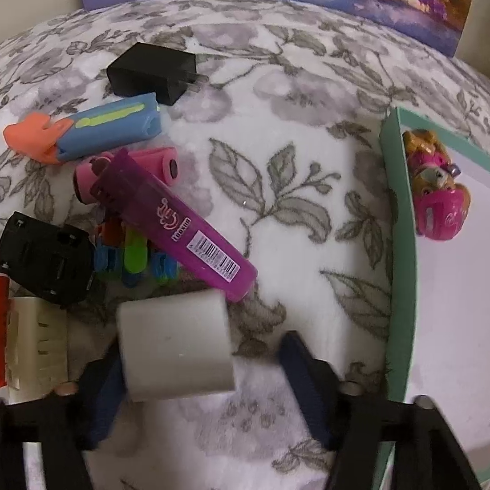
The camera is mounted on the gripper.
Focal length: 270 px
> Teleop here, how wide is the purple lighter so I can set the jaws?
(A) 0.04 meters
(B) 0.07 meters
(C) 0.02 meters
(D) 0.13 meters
C
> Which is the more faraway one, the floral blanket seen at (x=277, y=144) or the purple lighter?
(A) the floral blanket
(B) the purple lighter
A
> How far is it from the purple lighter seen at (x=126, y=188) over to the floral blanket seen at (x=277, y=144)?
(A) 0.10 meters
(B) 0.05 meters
A
